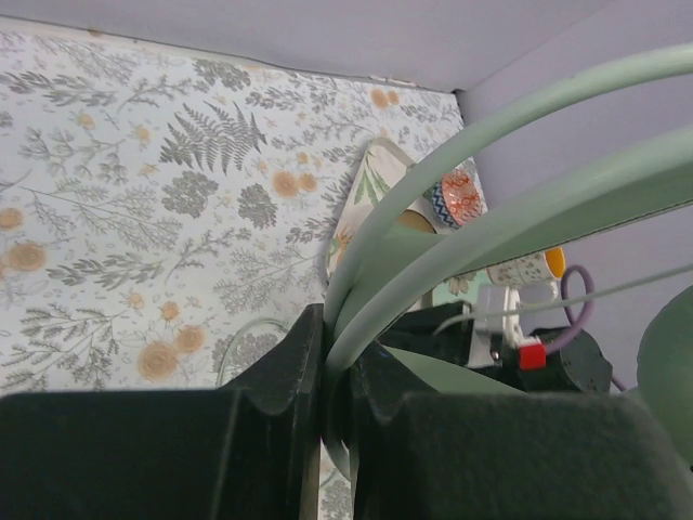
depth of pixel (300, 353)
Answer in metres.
0.099 metres
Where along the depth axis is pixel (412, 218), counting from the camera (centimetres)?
65.6 centimetres
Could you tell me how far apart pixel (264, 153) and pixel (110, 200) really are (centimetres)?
21.6 centimetres
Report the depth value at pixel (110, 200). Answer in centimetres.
45.7 centimetres
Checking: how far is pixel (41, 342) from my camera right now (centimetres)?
39.5 centimetres
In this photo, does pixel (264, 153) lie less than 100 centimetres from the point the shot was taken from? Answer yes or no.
yes
